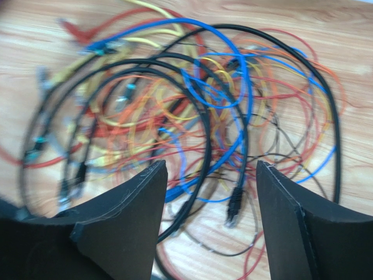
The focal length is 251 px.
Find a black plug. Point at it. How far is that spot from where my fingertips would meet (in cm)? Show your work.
Where the fingertips would meet: at (210, 168), depth: about 14.9 cm
Black plug: at (234, 204), depth: about 26.3 cm
Ahead = object depth - fingertip depth = 26.3 - 14.9 = 11.4 cm
Right of the fingertips: about 2.5 cm
Down from the fingertips: about 5.1 cm
Distance = sqrt(ahead^2 + right^2 + down^2) = sqrt(11.4^2 + 2.5^2 + 5.1^2) = 12.7 cm
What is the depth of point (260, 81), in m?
0.308
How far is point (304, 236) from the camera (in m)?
0.069
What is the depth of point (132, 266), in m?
0.087
